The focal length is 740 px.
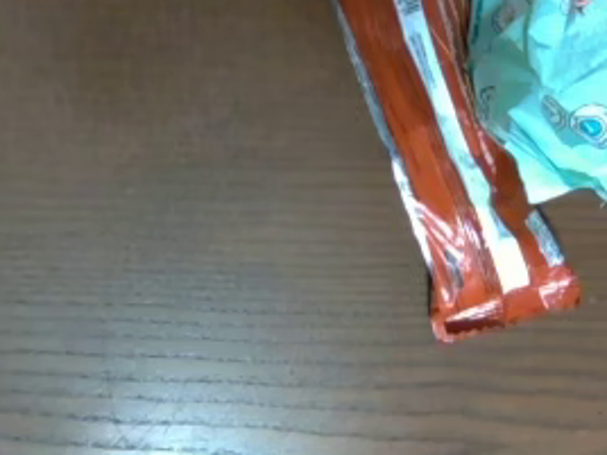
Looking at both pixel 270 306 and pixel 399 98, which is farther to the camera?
pixel 270 306

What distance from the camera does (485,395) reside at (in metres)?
0.279

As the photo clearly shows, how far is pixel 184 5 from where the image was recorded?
240mm

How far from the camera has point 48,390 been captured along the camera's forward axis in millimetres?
249

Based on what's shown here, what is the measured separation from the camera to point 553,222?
10.84 inches

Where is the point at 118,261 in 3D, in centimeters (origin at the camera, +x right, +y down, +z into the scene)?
(-6.3, 1.2, 24.7)

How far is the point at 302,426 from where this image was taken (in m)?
0.268

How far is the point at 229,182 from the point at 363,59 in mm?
59

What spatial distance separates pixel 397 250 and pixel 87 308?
0.111m

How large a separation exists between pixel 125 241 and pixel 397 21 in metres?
0.112

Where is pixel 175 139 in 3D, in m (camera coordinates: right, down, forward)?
(-0.043, -0.029, 0.245)

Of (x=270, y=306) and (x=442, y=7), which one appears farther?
(x=270, y=306)

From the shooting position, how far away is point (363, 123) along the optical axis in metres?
0.257

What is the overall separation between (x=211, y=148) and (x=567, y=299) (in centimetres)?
13.4

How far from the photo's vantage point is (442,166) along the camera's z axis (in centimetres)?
24.0

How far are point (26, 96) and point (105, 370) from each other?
0.096m

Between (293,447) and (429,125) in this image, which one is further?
(293,447)

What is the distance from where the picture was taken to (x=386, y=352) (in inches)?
10.61

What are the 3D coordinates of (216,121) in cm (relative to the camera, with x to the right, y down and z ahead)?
(-3.0, -3.5, 24.7)

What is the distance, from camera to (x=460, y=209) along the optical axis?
24.3cm

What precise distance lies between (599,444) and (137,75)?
0.732ft
